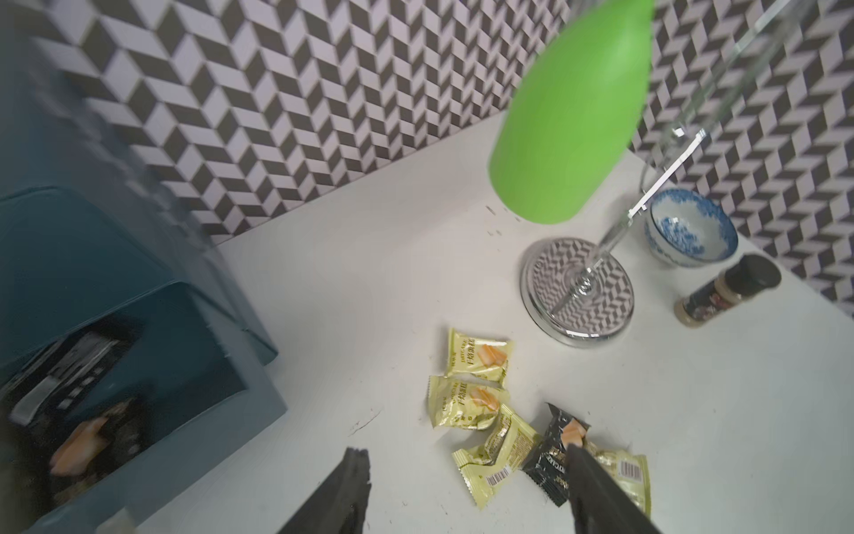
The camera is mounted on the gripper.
Input: Is the spice jar located at (754, 275) rightward of where the gripper currently is? Yes or no?
Output: Yes.
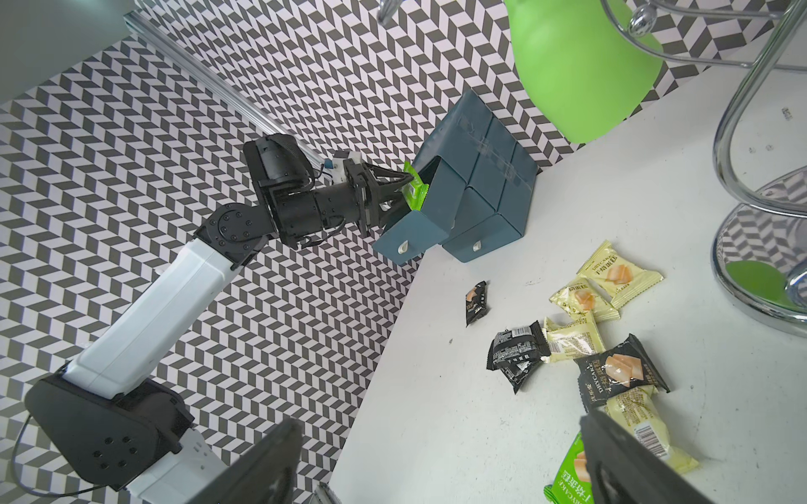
Input: Is the black packet located at (609, 370) rightward of where the gripper currently is? Yes or no?
Output: Yes.
